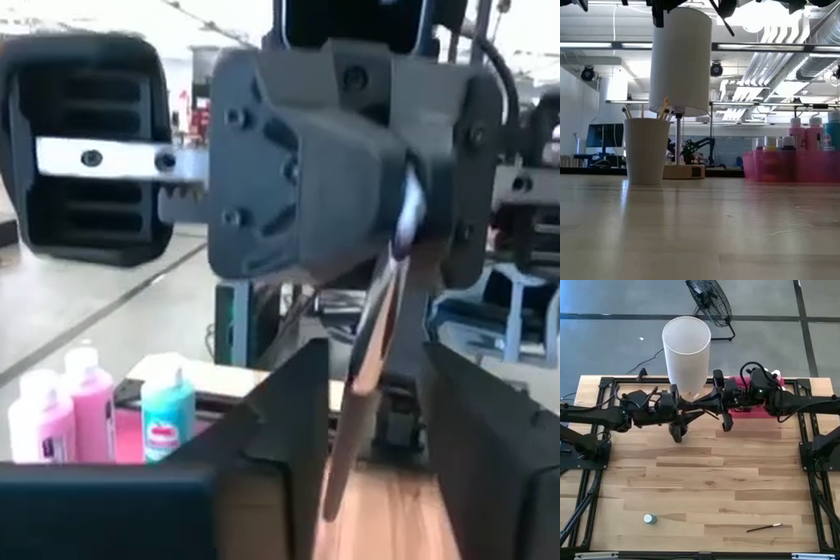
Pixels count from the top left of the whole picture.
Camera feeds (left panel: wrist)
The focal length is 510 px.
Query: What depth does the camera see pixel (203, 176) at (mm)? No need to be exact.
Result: 145 mm
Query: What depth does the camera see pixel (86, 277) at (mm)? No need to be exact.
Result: 4009 mm
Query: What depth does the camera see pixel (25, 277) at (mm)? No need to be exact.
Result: 3953 mm
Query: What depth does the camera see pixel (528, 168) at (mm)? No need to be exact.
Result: 141 mm
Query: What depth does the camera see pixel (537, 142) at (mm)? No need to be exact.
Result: 145 mm
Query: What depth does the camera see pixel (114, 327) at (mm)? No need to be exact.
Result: 3142 mm
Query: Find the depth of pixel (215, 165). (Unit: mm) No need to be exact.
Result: 128 mm
